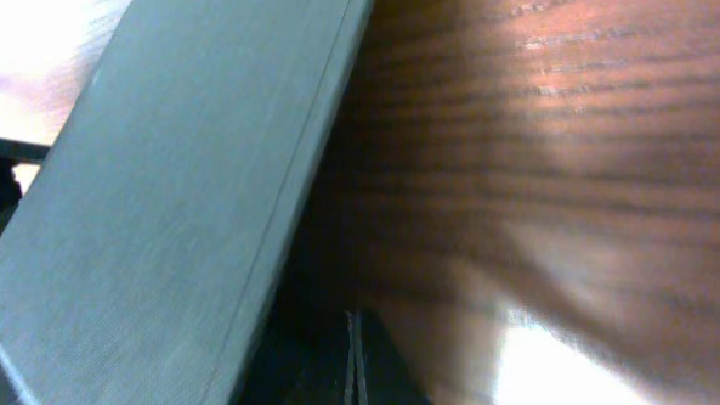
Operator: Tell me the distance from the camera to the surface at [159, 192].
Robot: Around 11.2 centimeters.
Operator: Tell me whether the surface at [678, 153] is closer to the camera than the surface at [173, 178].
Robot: yes
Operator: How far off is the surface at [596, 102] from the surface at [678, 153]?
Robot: Approximately 1.9 centimeters.
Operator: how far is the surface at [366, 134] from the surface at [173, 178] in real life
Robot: Roughly 6.1 centimeters.
